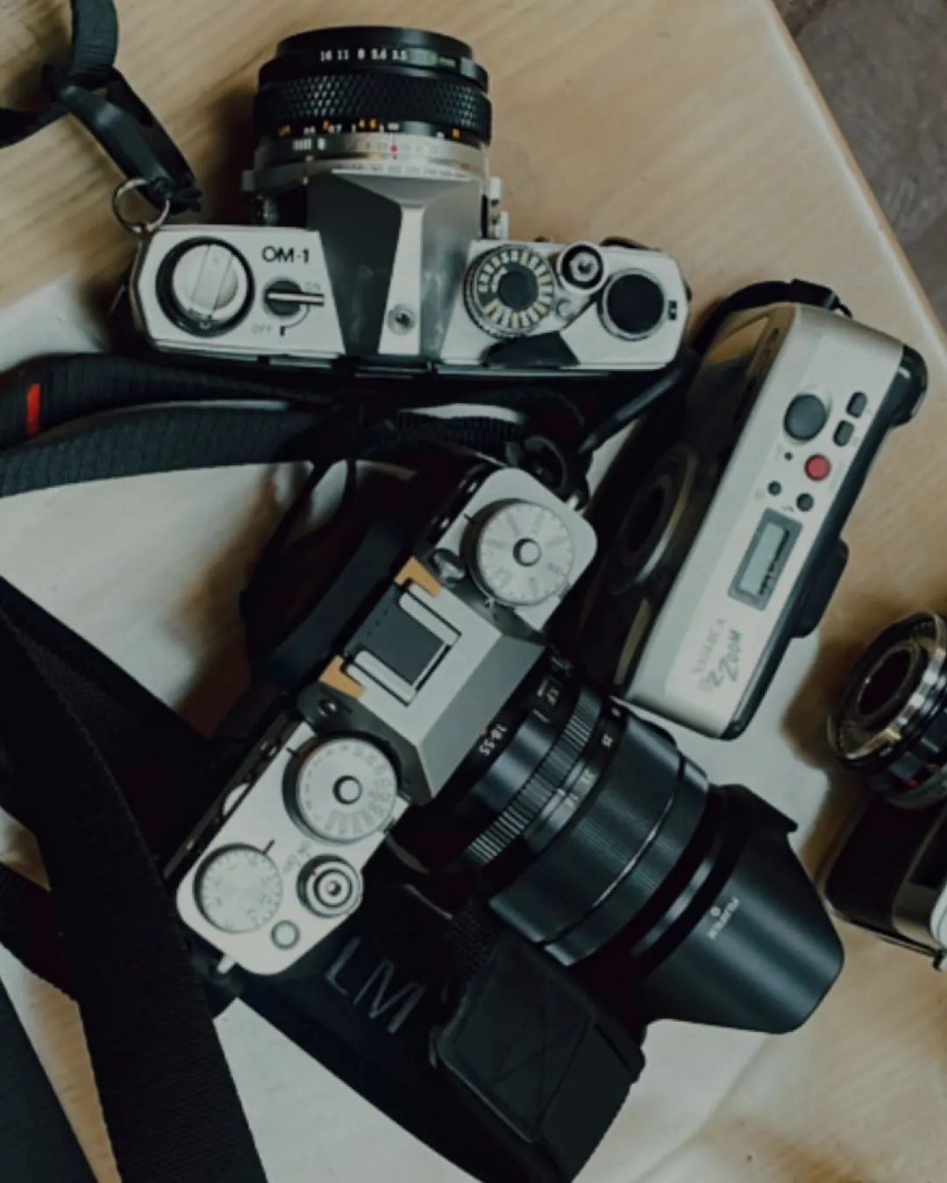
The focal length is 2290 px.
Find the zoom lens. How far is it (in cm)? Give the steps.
Location: (631, 864)
Edge pixels: (471, 754), (822, 991)
Size in the image = sqrt((822 - 471)**2 + (991 - 754)**2) = 424 px
Actual size ~ 10.8 cm
Depth = focal length * actual size / size in the image = 2290 * 10.8 / 424 = 58.3 cm
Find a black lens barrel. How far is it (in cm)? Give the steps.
Location: (373, 83)
Edge pixels: (259, 81), (484, 88)
Size in the image = sqrt((484 - 259)**2 + (88 - 81)**2) = 225 px
Actual size ~ 5.4 cm
Depth = focal length * actual size / size in the image = 2290 * 5.4 / 225 = 55.0 cm
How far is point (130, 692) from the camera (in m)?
0.589
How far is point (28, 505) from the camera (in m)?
0.588
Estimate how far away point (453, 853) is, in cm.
58.0
